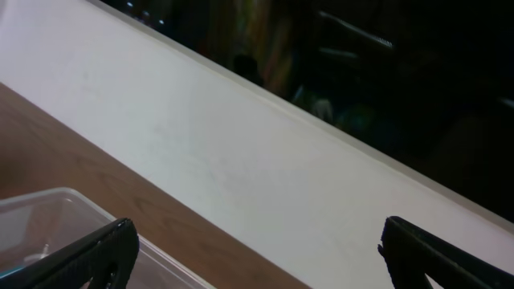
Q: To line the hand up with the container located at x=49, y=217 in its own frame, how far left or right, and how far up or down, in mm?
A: left: 299, down: 181
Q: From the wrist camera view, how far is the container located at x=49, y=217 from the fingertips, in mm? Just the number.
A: 414
